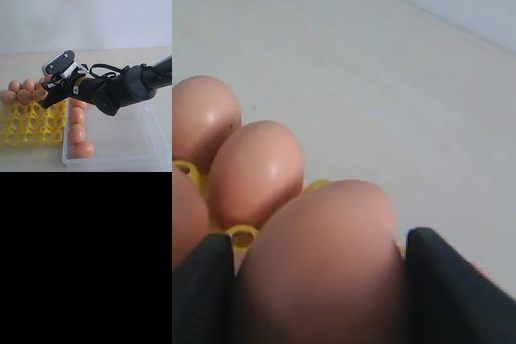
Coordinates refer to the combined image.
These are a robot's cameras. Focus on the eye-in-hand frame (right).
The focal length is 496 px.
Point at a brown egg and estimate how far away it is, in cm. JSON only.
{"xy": [318, 296], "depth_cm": 9.6}
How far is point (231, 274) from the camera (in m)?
0.113
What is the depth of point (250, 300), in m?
0.103
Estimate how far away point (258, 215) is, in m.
0.211
